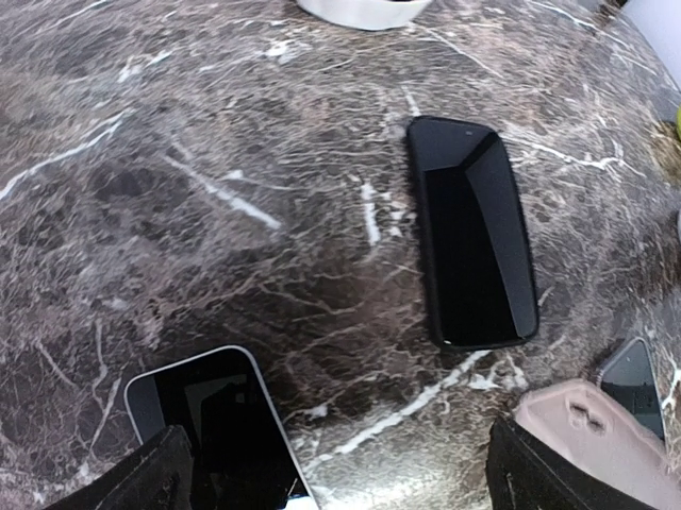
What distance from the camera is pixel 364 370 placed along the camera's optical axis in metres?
0.186

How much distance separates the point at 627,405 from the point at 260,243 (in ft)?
0.931

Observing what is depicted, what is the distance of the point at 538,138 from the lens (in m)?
0.258

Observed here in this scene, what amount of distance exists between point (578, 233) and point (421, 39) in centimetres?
20.4

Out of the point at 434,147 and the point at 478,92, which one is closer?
the point at 434,147

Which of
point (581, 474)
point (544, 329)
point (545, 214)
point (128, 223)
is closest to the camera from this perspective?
point (581, 474)

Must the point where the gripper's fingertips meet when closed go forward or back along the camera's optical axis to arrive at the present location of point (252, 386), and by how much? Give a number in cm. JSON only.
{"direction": "forward", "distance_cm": 7.5}

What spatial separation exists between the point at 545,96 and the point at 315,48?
0.214 meters

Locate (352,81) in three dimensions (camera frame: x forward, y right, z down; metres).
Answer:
(0.240, 0.015, -0.125)

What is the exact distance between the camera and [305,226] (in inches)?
8.00

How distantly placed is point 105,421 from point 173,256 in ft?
0.325

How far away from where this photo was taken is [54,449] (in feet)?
0.468

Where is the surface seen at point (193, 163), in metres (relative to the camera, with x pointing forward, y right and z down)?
(0.203, -0.083, -0.056)

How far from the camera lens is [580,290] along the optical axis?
8.81 inches

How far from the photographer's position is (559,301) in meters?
0.218

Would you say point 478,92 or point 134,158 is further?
point 478,92

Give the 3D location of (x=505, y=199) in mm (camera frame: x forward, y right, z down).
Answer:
(218, 114, -37)

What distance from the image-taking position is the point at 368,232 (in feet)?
0.683

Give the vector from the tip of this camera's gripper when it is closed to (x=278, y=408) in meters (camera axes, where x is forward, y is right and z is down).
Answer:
(0.081, -0.030, 0.023)

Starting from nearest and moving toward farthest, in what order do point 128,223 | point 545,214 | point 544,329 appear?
point 128,223 → point 544,329 → point 545,214

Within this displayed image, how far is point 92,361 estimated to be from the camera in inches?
6.38

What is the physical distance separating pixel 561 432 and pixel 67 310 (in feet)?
0.985

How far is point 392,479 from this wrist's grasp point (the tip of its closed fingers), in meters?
0.107

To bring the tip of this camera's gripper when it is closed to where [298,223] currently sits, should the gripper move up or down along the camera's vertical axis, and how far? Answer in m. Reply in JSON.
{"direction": "up", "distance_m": 0.072}

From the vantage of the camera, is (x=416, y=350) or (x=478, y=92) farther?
(x=478, y=92)

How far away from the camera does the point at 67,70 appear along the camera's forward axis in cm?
20.9

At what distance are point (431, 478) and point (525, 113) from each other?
0.931 feet
